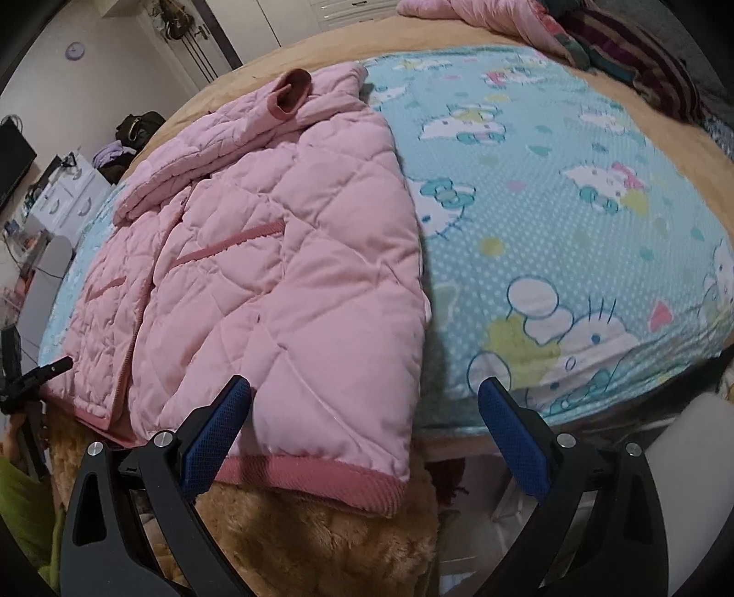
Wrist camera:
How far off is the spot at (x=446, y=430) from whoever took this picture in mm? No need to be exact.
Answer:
143 mm
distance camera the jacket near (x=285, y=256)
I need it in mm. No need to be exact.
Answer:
189 mm
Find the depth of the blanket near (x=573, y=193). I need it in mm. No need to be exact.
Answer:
179 mm
